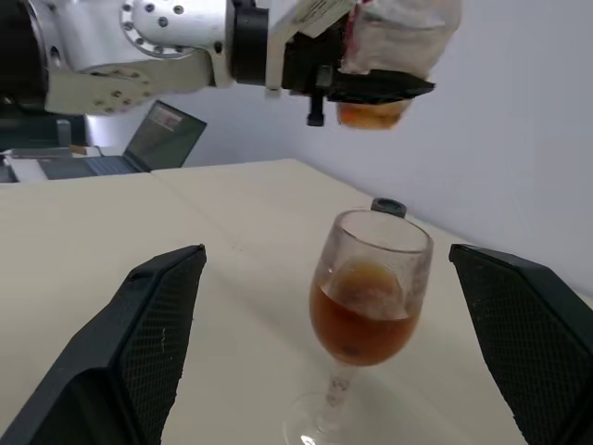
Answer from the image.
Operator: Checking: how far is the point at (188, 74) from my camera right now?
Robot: 22.2 cm.
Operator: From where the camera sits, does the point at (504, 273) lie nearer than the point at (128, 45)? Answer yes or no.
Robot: Yes.
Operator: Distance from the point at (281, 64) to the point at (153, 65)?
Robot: 7.4 cm.
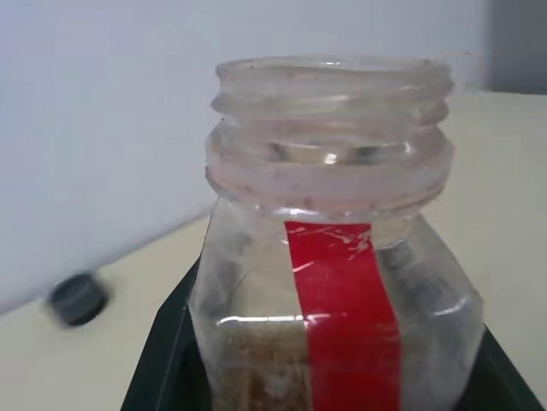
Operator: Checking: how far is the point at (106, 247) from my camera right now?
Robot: 46.2 cm.
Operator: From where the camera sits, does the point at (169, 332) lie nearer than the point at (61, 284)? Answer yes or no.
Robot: Yes.
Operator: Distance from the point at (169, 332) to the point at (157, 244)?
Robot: 44.6 cm.
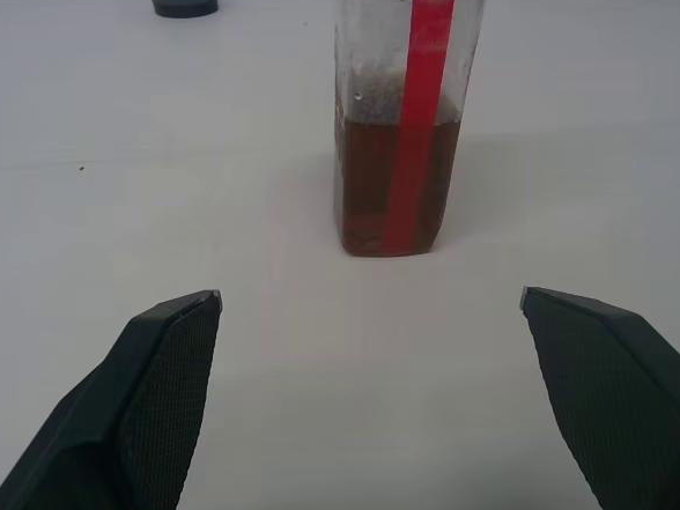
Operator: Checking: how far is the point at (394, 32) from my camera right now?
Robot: 14.0 cm.
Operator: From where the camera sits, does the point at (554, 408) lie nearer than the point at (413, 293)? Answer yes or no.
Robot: Yes.
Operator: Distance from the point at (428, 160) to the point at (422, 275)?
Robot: 4.9 cm.
